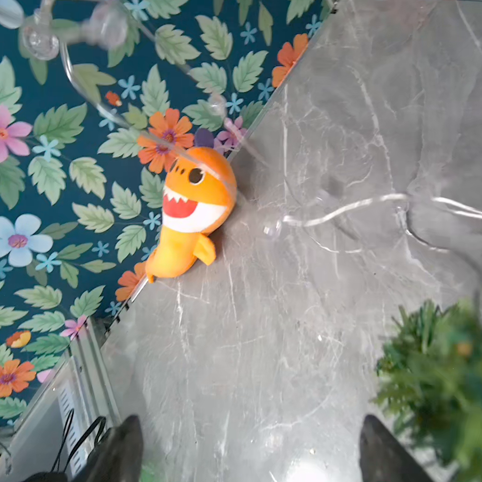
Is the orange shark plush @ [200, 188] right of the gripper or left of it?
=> left
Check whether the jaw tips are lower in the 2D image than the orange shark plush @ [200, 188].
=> yes
